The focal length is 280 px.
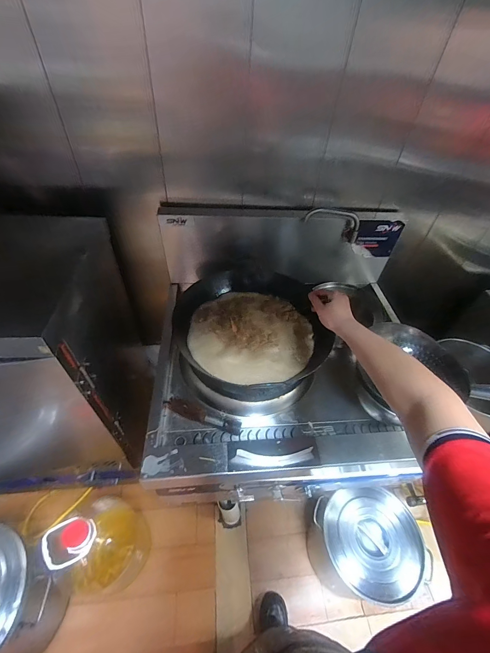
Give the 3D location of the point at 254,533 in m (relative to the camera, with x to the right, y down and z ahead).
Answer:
(0.048, 0.961, 1.292)

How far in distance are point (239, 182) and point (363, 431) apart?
92.6 centimetres

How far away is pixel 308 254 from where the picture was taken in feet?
4.53

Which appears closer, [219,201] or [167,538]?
[219,201]

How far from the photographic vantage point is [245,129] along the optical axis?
0.91m

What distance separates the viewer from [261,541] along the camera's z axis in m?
1.27

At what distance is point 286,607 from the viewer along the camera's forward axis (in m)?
1.13

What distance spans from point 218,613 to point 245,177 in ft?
5.53

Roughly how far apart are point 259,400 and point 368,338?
0.44 metres

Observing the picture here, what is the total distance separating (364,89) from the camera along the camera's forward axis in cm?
123.1

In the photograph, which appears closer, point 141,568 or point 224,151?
point 224,151

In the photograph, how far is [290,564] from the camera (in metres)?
1.23

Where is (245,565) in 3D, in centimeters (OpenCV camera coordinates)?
(0.3, 105.1, 122.1)

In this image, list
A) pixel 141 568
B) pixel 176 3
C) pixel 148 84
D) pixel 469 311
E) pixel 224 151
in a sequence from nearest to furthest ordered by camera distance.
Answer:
pixel 176 3
pixel 148 84
pixel 224 151
pixel 141 568
pixel 469 311

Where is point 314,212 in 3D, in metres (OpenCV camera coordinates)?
(0.244, -0.393, 0.989)

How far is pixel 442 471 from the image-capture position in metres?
0.28

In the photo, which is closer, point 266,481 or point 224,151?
point 266,481

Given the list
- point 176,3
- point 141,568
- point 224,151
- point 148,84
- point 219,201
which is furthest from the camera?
point 141,568

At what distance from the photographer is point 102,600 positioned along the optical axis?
3.595 feet

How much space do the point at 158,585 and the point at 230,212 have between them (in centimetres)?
153.2

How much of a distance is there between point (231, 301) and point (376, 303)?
0.63m

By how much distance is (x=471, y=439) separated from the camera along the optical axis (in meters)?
0.30

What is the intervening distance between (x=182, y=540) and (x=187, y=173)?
1521mm
